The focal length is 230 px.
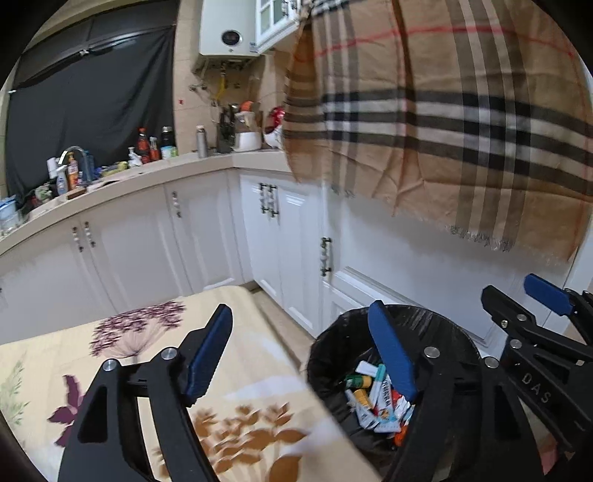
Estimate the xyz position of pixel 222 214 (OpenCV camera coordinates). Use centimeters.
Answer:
(-36.8, -16.7, 103.6)

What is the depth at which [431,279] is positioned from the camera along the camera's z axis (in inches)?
15.36

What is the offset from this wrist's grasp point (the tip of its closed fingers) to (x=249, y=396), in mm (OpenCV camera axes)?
(-47, 102, 46)

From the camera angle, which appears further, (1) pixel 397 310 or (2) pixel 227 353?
(1) pixel 397 310

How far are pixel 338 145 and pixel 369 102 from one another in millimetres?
110

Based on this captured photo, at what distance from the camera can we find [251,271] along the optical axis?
4.152ft

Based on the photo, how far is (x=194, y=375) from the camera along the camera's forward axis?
2.55 inches

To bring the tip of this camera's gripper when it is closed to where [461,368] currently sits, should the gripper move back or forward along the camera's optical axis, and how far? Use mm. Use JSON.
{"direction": "back", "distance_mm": 71}

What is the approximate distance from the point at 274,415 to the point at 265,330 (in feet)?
0.358

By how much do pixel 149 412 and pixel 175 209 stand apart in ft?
2.982

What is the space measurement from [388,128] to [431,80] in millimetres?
113

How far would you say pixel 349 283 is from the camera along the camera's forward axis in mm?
601

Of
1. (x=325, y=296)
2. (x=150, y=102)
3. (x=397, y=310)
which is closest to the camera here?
(x=397, y=310)

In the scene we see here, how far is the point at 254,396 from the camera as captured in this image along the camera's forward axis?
6.92 inches

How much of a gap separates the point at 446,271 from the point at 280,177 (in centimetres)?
57.0

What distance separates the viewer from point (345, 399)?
12.39 inches

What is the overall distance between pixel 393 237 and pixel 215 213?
83.3 cm

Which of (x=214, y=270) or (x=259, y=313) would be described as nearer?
(x=259, y=313)

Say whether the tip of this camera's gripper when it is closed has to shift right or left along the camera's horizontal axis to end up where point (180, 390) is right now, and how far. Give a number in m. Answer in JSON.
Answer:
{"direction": "left", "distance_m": 0.039}

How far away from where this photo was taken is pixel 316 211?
24.66 inches

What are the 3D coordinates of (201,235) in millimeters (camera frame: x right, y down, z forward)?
(-464, -64, 1012)

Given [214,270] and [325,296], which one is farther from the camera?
[214,270]

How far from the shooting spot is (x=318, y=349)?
0.319 metres

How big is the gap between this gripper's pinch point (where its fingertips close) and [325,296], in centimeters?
60.5

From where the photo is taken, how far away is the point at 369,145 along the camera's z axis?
0.351 metres

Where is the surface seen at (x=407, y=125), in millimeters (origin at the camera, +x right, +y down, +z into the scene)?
(161, -184, 276)

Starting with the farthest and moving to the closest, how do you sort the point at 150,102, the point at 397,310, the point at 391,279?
the point at 150,102
the point at 391,279
the point at 397,310
